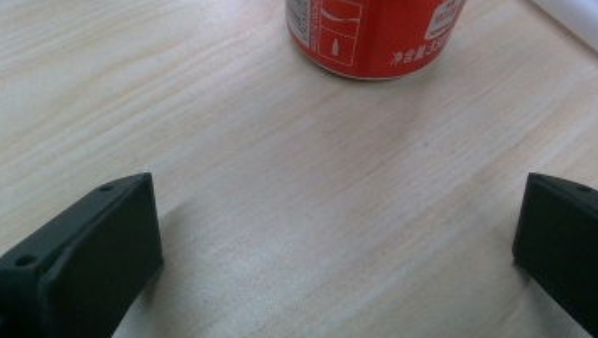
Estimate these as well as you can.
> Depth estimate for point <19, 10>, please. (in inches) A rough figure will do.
Approximately 5 inches
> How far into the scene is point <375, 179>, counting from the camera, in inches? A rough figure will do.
Approximately 4 inches
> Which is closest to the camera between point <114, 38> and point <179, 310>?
Point <179, 310>
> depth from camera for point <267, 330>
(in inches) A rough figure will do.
Approximately 4 inches
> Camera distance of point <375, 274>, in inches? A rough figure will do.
Approximately 4 inches
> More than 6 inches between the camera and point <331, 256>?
Nope
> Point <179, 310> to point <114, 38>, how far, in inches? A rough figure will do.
Approximately 4 inches
